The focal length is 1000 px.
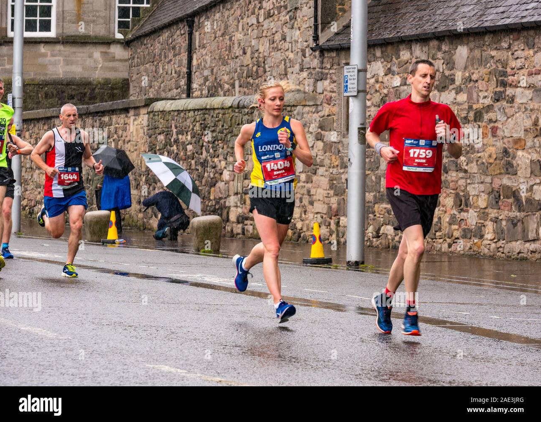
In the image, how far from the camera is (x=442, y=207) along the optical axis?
1662 cm

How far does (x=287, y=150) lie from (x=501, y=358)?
8.20 ft

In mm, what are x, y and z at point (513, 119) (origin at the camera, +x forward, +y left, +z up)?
(15450, -3763, 1426)

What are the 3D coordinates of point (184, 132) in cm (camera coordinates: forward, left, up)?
(2341, 202, 185)

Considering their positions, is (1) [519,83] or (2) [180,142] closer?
(1) [519,83]

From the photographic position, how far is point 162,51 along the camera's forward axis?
107ft

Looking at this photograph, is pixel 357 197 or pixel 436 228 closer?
pixel 357 197

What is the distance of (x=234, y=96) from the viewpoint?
78.4 ft

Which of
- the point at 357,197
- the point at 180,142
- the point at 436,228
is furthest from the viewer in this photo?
the point at 180,142

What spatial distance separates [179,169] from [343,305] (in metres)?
10.4

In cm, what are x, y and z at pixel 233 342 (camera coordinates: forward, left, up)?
(678, 25, -90)

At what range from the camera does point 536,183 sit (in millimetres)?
15082

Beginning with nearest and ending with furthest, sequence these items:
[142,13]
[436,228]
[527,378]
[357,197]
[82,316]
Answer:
[527,378]
[82,316]
[357,197]
[436,228]
[142,13]

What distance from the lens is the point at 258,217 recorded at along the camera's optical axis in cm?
801

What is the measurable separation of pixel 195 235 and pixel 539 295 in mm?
7520

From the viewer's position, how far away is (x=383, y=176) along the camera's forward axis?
17.9m

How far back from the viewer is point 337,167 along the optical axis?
18.9 meters

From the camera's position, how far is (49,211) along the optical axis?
11.2m

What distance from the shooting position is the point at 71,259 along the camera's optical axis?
431 inches

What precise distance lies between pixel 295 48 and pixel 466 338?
46.0 feet

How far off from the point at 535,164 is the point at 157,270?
6.22 m

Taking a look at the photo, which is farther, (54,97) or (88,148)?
(54,97)

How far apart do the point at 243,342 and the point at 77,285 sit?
367 cm
